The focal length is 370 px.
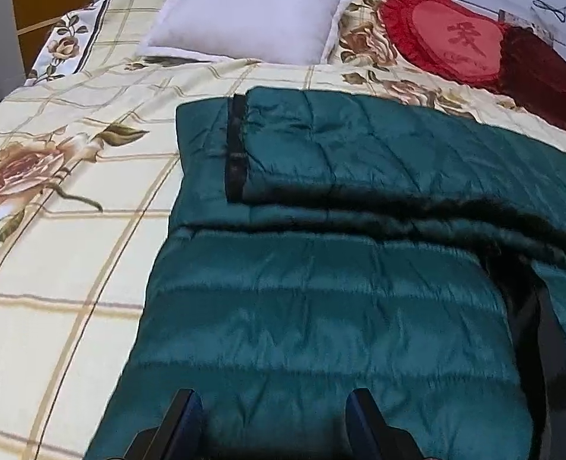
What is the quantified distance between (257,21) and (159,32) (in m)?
0.20

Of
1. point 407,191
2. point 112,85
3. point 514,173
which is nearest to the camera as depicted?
point 407,191

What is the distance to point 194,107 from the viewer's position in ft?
1.02

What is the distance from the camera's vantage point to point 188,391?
0.11m

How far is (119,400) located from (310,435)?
0.09 metres

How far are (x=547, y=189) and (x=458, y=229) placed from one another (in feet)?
0.32

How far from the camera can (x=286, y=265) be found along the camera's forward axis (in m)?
0.20

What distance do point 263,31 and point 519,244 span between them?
0.66 m

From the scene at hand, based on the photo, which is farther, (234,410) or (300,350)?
(300,350)

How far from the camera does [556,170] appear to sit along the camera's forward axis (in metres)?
0.28

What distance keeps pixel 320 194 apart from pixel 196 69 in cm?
44.9

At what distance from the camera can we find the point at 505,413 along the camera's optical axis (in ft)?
0.44

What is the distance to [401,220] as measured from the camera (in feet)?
0.72

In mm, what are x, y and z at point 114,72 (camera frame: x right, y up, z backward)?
(-328, 333, -635)

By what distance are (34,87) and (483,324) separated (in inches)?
29.83

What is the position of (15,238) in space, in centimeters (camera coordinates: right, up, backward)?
(-22.7, 0.5, -25.2)

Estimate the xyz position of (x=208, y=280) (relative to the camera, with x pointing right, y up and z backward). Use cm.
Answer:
(-4.0, -2.7, -19.2)

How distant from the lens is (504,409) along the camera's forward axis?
0.14 meters

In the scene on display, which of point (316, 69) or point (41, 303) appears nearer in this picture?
point (41, 303)

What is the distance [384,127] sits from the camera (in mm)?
261

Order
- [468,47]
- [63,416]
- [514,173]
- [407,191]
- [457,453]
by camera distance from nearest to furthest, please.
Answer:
[457,453], [63,416], [407,191], [514,173], [468,47]

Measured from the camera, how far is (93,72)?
635mm

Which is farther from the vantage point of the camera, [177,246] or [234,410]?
[177,246]
